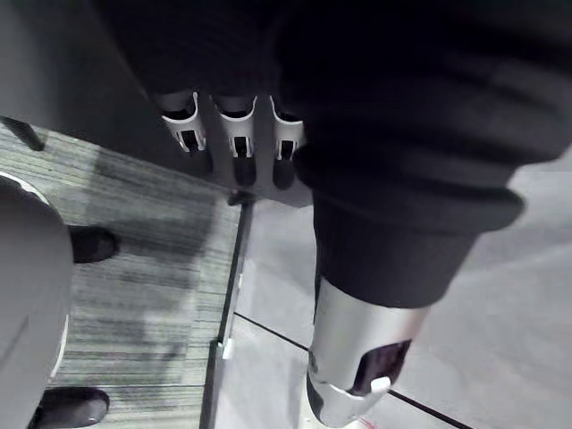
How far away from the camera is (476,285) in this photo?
8.44 inches

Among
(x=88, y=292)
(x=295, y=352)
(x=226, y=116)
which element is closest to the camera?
(x=226, y=116)

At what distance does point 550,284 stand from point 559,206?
5.3cm

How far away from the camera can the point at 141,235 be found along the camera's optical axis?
590mm

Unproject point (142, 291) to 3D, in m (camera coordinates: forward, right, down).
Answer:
(0.584, -0.326, 0.150)

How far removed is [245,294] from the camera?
23.72 inches

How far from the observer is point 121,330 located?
1.845 ft

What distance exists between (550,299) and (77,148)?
0.722m

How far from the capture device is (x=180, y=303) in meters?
0.623

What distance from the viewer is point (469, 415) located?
201 millimetres

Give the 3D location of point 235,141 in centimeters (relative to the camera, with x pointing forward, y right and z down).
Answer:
(14.0, -3.0, -4.2)

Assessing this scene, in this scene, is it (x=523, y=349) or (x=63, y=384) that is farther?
(x=63, y=384)

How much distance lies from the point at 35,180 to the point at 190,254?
1.033 ft

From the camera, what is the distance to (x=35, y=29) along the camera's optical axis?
0.485 feet

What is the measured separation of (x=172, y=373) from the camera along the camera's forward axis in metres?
0.608

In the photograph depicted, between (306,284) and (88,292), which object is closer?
(306,284)

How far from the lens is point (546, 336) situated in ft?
0.569

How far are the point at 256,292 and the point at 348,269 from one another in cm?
51.4

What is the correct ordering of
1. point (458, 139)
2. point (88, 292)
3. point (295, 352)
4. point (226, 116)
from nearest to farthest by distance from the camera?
point (458, 139) < point (226, 116) < point (295, 352) < point (88, 292)

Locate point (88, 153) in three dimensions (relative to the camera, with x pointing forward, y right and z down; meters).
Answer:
(0.545, -0.412, -0.139)

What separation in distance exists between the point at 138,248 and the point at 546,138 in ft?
2.175

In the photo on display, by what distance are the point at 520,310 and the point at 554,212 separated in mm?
71

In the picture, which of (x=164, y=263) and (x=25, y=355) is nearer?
(x=25, y=355)
